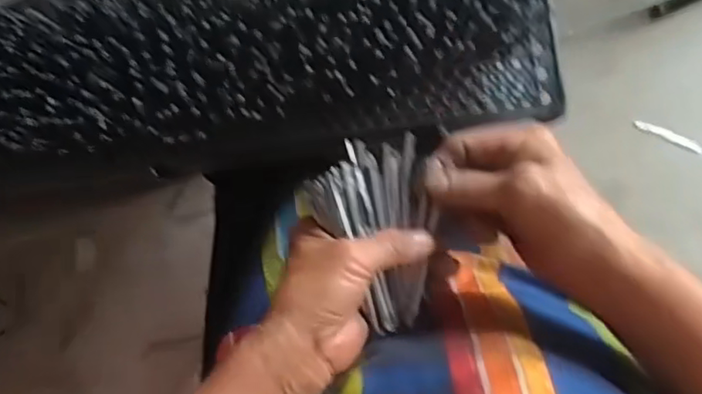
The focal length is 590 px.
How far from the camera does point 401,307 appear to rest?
1.277ft

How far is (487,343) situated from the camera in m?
0.368

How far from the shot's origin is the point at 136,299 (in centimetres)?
96.9

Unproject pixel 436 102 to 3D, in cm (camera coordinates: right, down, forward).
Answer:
(5.9, -6.9, 43.4)

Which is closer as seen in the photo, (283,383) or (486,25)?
(283,383)

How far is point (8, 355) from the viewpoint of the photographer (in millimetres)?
963

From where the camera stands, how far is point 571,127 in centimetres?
107.6

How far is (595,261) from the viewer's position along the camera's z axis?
351 mm

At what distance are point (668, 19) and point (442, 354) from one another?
2.953 feet

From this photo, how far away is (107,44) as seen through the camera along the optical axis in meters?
0.385

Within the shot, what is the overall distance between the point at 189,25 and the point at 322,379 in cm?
24.7

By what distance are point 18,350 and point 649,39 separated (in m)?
1.192

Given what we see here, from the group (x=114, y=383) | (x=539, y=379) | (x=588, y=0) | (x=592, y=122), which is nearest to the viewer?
(x=539, y=379)

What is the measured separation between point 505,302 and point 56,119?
335 mm

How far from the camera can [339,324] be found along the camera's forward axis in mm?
358

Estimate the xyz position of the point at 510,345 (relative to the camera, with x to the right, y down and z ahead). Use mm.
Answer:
(89, 85, 367)

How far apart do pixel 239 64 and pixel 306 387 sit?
0.695ft

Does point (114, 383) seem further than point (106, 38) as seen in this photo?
Yes

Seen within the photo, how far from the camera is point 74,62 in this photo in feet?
1.257

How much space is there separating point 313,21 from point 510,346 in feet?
0.781

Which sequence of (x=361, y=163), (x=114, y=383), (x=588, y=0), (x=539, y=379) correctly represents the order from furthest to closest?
(x=114, y=383)
(x=588, y=0)
(x=361, y=163)
(x=539, y=379)

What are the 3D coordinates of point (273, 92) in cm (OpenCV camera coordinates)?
(-5.5, -7.2, 39.3)

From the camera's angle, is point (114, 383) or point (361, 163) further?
point (114, 383)
